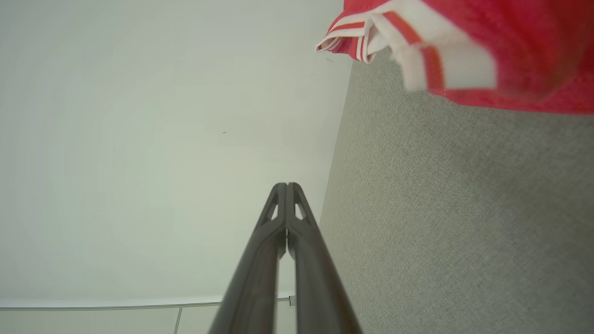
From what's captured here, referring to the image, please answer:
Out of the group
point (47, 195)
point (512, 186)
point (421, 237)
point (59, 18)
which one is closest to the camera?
point (512, 186)

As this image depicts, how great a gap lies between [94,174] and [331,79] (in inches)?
24.09

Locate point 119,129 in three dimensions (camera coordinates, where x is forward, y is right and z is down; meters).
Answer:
(0.509, -0.397, -0.083)

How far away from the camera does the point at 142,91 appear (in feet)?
1.560

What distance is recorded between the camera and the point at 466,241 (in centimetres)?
15.1

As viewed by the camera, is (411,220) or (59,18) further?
(59,18)

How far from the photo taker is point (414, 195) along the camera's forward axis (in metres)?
0.203

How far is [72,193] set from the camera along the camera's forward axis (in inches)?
22.46

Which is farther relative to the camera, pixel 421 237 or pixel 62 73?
pixel 62 73

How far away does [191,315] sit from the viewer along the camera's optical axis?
81.5 centimetres

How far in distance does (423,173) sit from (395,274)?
11.3 centimetres

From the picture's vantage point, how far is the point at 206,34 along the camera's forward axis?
44.2cm

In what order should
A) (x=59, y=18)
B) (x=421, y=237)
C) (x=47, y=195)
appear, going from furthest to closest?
(x=47, y=195)
(x=59, y=18)
(x=421, y=237)

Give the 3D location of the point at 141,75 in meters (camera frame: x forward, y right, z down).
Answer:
(0.458, -0.313, -0.185)

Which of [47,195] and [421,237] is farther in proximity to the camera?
[47,195]

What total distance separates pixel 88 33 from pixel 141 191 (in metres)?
0.366

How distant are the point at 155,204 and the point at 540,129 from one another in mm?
732

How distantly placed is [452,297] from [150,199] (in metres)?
0.676

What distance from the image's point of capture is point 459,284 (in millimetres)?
157

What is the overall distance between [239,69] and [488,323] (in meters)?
0.518

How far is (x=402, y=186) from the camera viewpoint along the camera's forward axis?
22.2 centimetres

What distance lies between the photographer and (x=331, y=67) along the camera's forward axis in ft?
1.648

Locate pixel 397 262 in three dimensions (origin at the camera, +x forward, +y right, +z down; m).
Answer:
(0.231, 0.099, 0.094)
